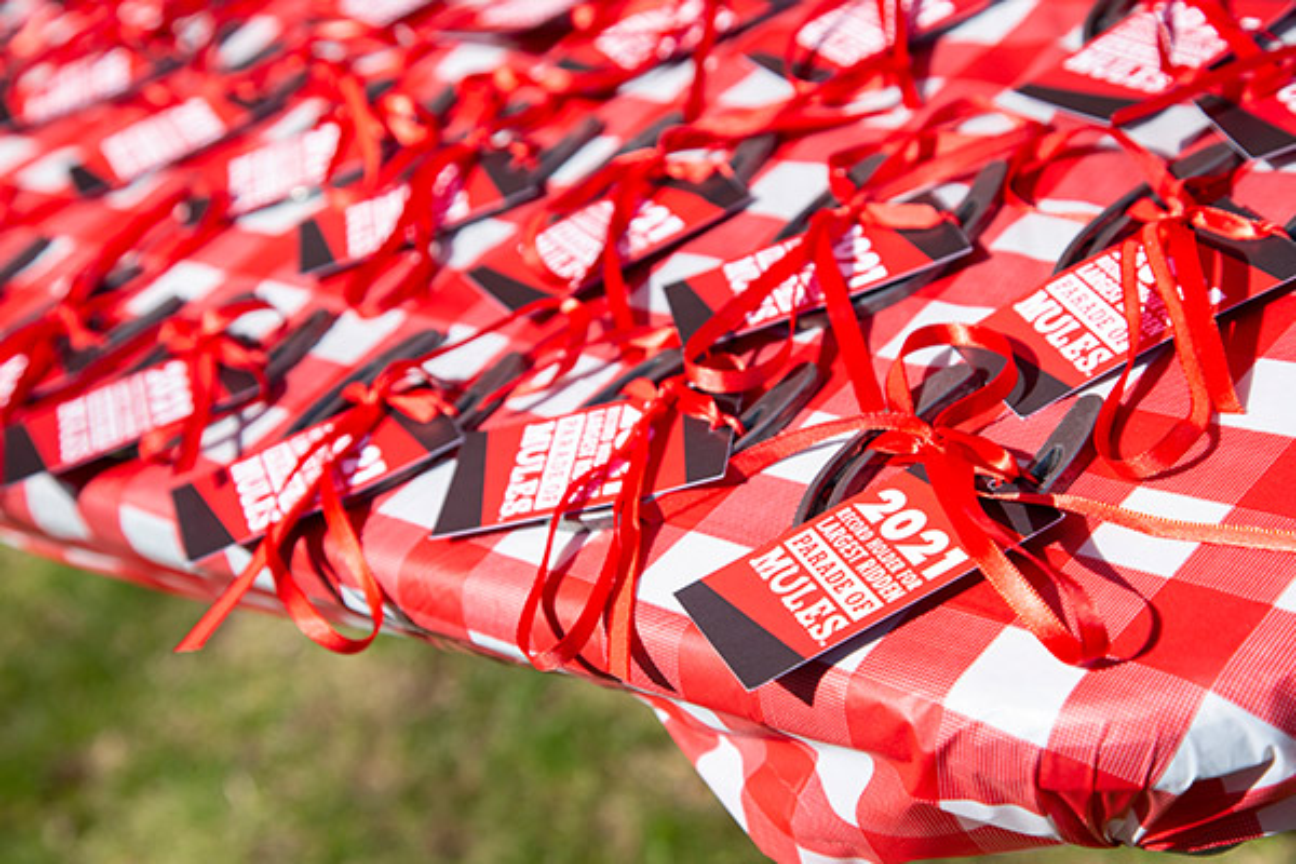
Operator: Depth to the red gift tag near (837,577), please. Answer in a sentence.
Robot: The red gift tag near (837,577) appears at a camera distance of 368 millimetres.
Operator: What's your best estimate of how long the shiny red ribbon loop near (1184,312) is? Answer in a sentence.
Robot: In the real world, the longest dimension of the shiny red ribbon loop near (1184,312) is about 70 millimetres.
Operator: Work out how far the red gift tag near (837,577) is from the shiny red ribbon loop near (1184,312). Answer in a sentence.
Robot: From the red gift tag near (837,577) to the shiny red ribbon loop near (1184,312) it is 107 millimetres.
